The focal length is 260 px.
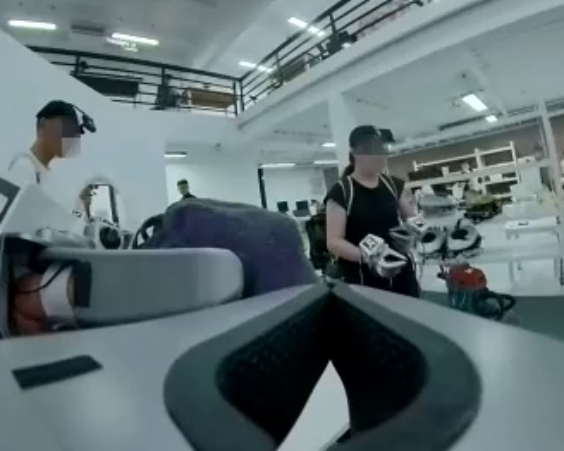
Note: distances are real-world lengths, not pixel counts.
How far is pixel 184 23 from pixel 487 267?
808.1 cm

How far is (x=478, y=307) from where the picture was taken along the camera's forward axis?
166.3 cm

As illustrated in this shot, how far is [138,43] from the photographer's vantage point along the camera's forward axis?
578.4 cm

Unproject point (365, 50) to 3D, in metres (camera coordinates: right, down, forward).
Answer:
(0.855, -1.876, 2.284)

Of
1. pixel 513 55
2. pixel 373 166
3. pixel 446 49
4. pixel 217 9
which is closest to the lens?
pixel 373 166

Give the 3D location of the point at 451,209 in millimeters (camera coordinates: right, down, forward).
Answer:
(1819, -106, 2453)

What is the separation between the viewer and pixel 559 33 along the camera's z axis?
4.416 feet

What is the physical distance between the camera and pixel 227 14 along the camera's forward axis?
4703mm

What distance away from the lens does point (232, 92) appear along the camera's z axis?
201.02 inches

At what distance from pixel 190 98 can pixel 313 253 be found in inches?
142.29

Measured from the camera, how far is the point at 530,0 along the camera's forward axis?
94.8 centimetres

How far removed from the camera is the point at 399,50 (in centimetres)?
205.3

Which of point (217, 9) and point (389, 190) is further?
point (217, 9)

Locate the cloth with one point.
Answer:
[231,231]

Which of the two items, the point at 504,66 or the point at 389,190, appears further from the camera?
the point at 504,66

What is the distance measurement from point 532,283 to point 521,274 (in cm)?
35.7

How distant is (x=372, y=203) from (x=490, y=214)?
1.479m

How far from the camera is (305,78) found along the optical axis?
309.9 centimetres
